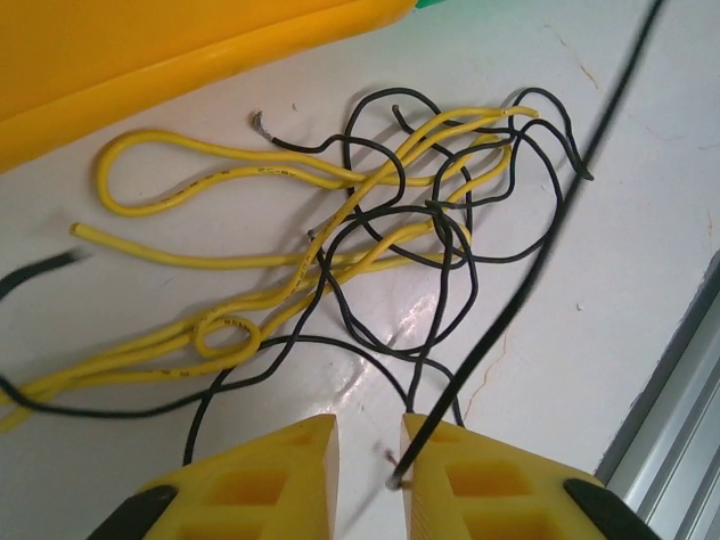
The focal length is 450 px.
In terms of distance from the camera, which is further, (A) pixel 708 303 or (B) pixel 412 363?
(A) pixel 708 303

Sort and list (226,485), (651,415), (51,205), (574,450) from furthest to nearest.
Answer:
(651,415), (574,450), (51,205), (226,485)

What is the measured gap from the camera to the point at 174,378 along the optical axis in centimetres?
11.3

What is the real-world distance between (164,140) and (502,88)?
122 millimetres

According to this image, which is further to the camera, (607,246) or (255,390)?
(607,246)

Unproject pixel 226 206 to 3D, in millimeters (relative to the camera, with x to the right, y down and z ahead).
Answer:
(-36, -17, 122)

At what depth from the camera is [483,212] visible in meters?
0.160

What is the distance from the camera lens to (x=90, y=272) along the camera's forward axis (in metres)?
0.107

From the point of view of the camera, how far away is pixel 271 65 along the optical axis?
0.129m

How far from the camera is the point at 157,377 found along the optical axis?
10.9 cm

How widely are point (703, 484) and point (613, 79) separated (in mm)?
195

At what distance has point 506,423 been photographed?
16.0 centimetres

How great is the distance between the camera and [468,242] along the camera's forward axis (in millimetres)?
154

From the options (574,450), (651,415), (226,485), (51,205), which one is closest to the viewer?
(226,485)

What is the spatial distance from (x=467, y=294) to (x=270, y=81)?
0.304 feet

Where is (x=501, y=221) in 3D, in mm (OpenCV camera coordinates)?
(52, -18, 164)

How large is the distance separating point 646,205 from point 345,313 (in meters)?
0.158

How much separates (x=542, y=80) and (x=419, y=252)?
93 millimetres

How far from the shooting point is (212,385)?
0.385ft

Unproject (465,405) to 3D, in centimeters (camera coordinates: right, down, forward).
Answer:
(3.6, 4.6, 15.2)

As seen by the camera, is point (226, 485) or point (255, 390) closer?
point (226, 485)

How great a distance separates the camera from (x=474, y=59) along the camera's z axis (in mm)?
163
